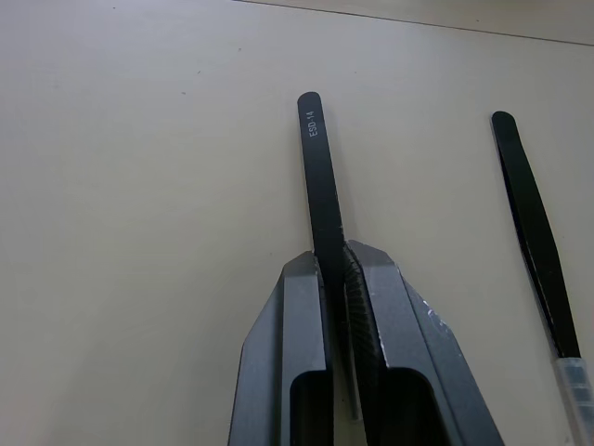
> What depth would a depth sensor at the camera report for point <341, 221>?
4.2 inches
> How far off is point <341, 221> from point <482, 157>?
2.4 inches
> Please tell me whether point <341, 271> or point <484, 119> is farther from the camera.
point <484, 119>
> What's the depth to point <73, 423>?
3.3 inches
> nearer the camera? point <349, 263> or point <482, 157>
point <349, 263>
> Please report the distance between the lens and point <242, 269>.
4.0 inches
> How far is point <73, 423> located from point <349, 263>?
2.9 inches
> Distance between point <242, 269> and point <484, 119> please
4.2 inches
